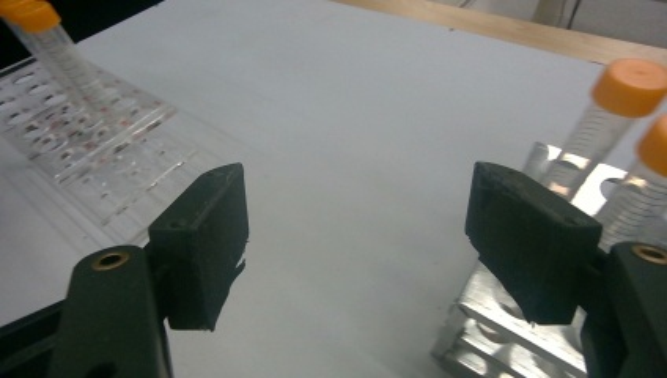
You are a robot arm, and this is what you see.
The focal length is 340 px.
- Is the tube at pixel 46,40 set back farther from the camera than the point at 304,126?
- No.
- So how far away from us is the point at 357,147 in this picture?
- About 28.4 cm.
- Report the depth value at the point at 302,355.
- About 18.6 cm.
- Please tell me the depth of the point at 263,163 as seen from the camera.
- About 28.0 cm.
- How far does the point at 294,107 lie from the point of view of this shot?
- About 32.3 cm.
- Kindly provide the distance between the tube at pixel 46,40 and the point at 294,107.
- About 18.2 cm.
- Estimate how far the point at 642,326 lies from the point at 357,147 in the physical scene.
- About 24.1 cm.
